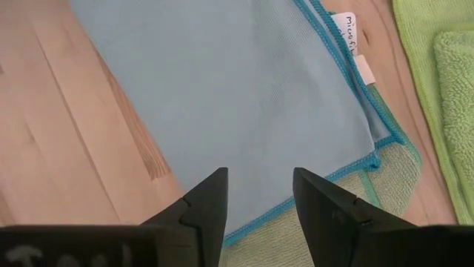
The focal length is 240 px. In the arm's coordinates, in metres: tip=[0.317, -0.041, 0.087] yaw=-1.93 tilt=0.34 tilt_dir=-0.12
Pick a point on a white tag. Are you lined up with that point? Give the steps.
White tag: pixel (348, 41)
Going straight down, the gripper lands at: (259, 154)
Gap right in the image ≈ 0.070 m
Gap up in the image ≈ 0.092 m
Image right, in the arm's axes = (cos(yaw), sin(yaw)) = (cos(-1.93), sin(-1.93)) = (-0.352, -0.936)
Image up, in the arm's axes = (-sin(yaw), cos(yaw)) = (0.936, -0.352)
Move = gap right × image right + gap up × image up = 0.070 × (-0.352, -0.936) + 0.092 × (0.936, -0.352) = (0.061, -0.098) m
Goal = tip + move = (0.317, -0.041) + (0.061, -0.098) = (0.378, -0.139) m
Distance to move = √(0.061² + (-0.098)²) = 0.115 m
Lined up (within 0.02 m)? 0.115 ≥ 0.02, so no
